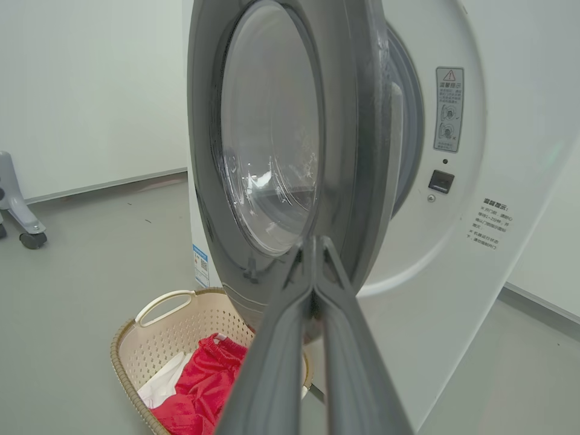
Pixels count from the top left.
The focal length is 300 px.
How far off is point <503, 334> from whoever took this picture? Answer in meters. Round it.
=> 0.77 m
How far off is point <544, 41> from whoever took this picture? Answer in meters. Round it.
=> 0.21 m
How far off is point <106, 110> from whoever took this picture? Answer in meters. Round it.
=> 1.04 m
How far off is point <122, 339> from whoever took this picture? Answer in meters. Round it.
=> 0.46 m
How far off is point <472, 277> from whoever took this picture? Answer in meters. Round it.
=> 0.30 m
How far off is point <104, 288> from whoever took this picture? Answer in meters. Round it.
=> 0.76 m
